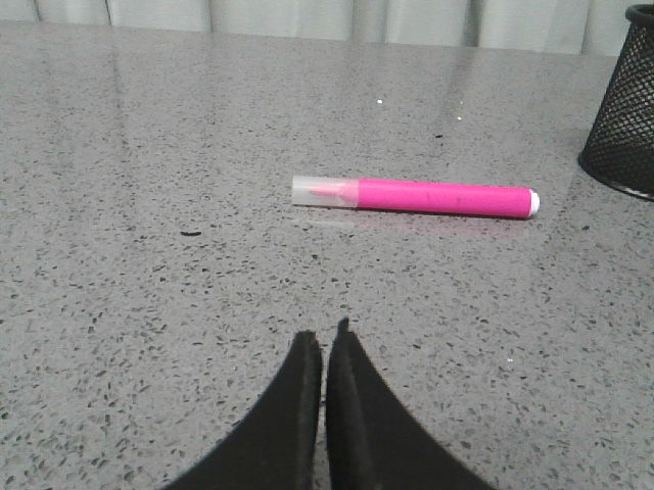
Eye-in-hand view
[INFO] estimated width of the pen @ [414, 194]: 0.6 inches
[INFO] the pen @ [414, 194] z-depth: 10.4 inches
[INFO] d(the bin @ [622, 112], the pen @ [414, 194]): 5.4 inches
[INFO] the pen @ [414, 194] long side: 5.1 inches
